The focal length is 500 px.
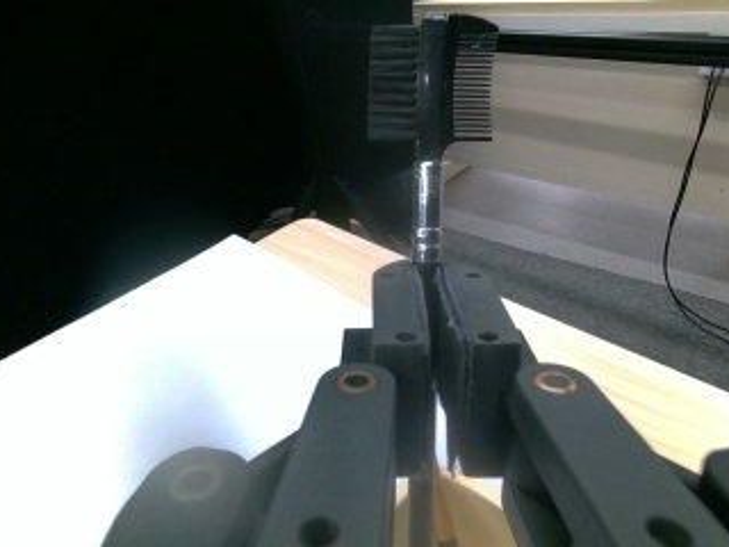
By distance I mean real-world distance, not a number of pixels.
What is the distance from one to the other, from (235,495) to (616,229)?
173.4cm

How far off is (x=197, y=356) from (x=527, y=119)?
1224mm

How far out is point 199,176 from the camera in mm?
1118

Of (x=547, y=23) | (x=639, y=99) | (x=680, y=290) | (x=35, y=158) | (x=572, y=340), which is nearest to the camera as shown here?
(x=572, y=340)

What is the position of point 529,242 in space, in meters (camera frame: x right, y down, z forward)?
(0.537, -0.100, 1.589)

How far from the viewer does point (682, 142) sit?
1.119m

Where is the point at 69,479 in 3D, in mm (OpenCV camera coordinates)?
(-196, 138, 335)

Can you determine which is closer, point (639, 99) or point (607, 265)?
point (639, 99)

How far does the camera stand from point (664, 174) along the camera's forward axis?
3.888ft

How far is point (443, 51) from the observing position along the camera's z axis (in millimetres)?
98

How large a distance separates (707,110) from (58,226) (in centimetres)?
132.8

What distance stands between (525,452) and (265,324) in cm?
38.2

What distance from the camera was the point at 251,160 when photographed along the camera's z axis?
1.223m

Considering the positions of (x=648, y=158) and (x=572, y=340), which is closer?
(x=572, y=340)

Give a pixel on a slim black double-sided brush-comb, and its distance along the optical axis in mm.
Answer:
(429, 85), 100 mm

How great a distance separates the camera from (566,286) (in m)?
1.406

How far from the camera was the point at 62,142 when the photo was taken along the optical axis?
88.8 cm

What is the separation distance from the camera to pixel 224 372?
39.6 centimetres
